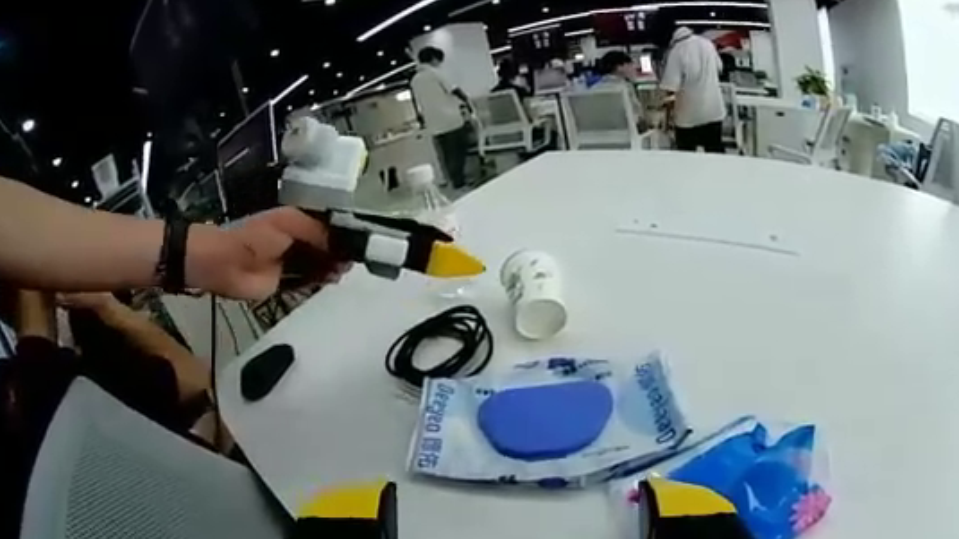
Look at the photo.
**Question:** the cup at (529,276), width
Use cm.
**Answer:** 5.3 cm

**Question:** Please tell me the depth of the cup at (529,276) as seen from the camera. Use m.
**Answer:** 0.378 m

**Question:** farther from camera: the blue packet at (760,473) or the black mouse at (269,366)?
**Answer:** the black mouse

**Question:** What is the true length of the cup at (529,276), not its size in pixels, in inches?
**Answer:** 3.7 in

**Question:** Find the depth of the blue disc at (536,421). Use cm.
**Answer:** 28.8 cm

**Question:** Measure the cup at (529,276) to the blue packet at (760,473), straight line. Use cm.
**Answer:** 27.5 cm

